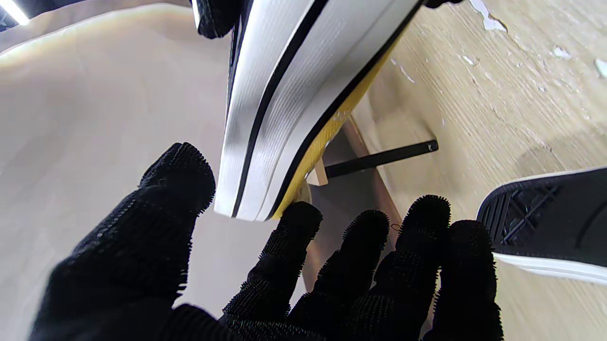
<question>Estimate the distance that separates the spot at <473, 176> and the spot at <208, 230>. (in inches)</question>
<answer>Around 17.0in</answer>
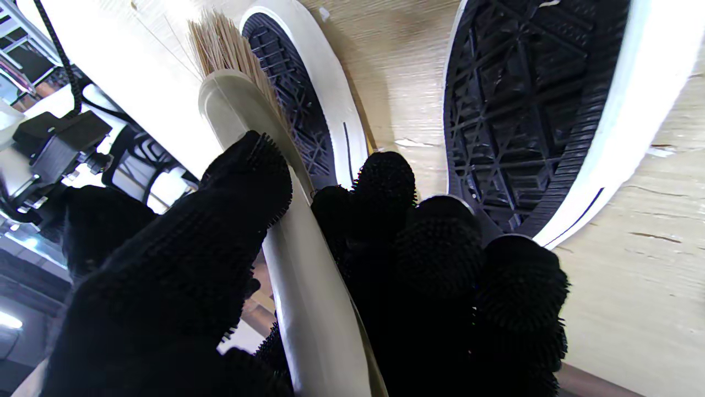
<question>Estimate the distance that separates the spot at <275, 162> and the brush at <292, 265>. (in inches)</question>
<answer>Around 1.2in</answer>
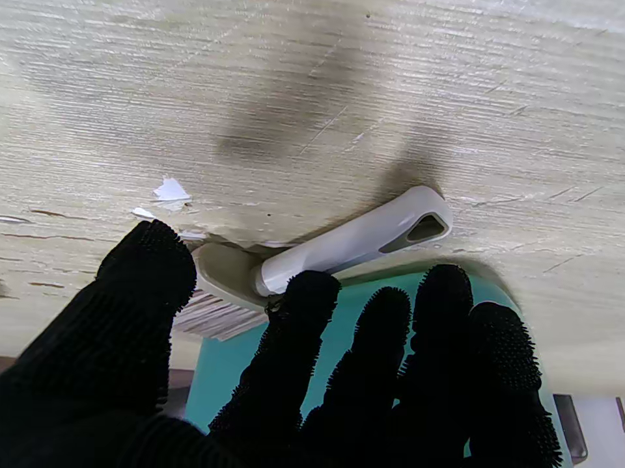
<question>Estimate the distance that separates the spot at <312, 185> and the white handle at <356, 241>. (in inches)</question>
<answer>Around 1.1in</answer>
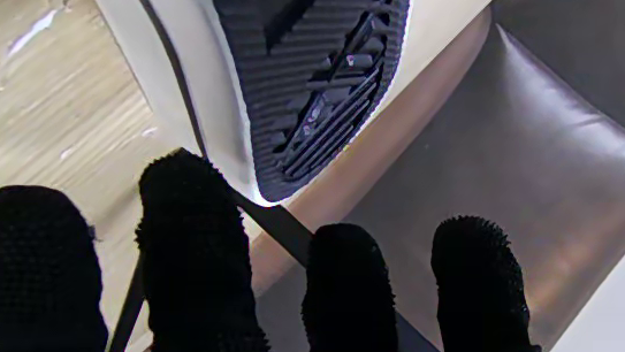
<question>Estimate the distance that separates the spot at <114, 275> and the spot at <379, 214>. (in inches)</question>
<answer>Around 9.5in</answer>
